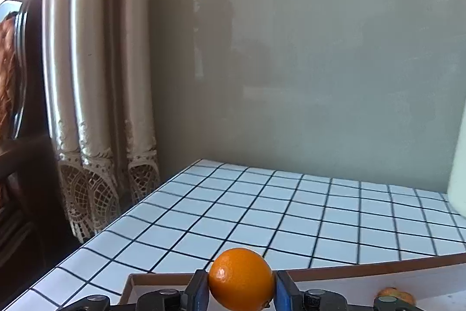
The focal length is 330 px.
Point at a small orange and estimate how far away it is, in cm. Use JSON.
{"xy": [241, 279], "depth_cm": 13.8}
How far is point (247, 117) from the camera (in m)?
0.56
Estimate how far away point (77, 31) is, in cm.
42.9
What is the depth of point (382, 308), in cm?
8.8
